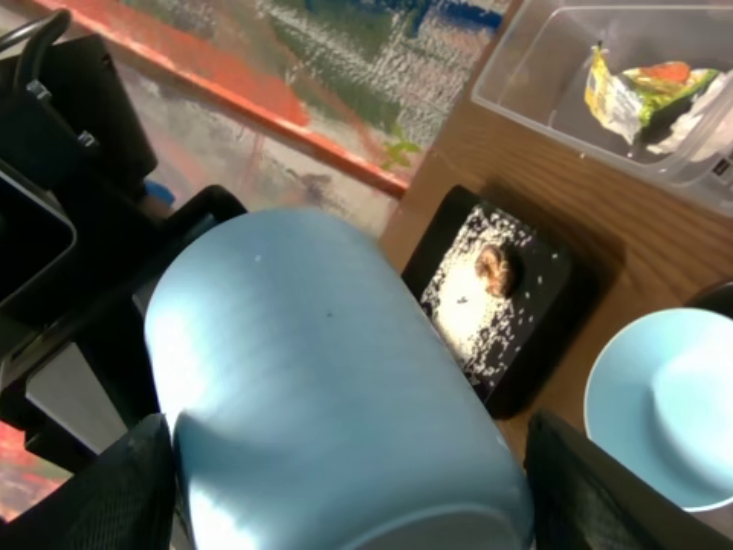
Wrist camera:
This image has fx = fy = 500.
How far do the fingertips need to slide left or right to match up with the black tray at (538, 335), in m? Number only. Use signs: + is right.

+0.151

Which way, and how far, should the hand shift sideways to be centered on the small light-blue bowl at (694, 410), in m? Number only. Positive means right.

+0.218

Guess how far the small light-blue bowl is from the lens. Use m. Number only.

0.321

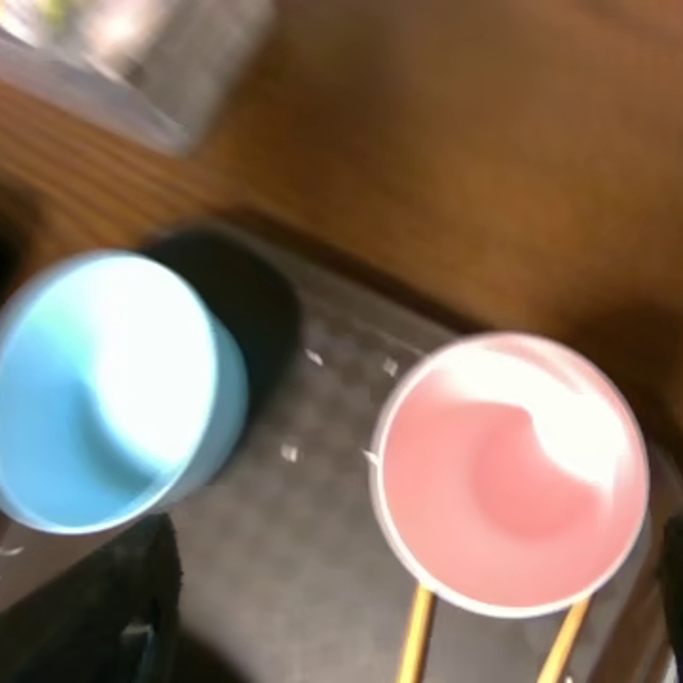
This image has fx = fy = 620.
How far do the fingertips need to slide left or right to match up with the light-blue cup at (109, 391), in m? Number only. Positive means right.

-0.160

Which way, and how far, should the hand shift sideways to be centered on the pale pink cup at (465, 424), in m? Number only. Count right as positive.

+0.013

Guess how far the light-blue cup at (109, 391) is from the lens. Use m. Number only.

0.308

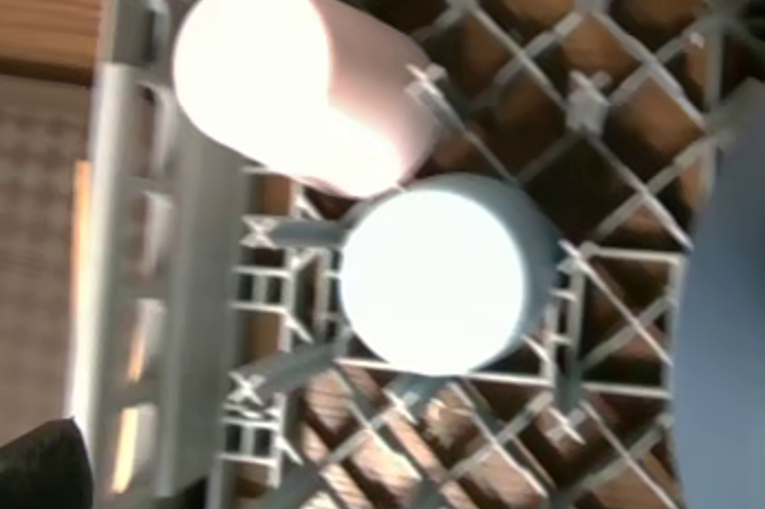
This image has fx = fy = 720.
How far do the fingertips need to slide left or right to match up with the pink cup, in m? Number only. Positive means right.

-0.053

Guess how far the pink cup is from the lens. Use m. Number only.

0.225

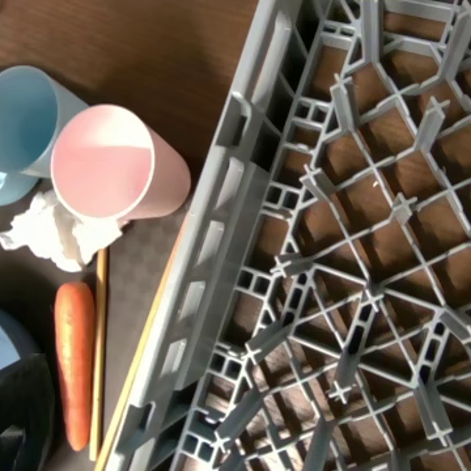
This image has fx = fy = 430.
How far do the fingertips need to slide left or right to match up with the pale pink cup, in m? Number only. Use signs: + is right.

-0.114

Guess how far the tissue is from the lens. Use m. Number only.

0.346

